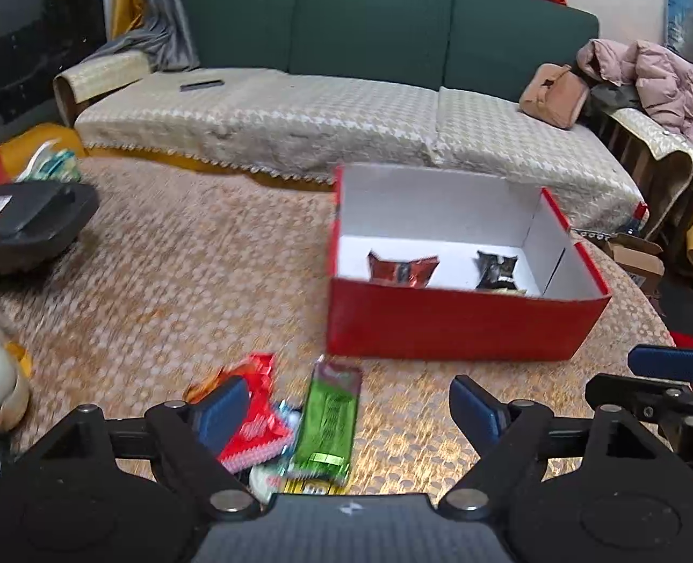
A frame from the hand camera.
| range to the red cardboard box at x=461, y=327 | 357 millimetres |
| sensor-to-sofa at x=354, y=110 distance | 1074 millimetres |
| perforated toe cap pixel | no perforated toe cap in this image |
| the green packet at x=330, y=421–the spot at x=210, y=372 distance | 139 millimetres |
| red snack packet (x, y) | x=401, y=269 |
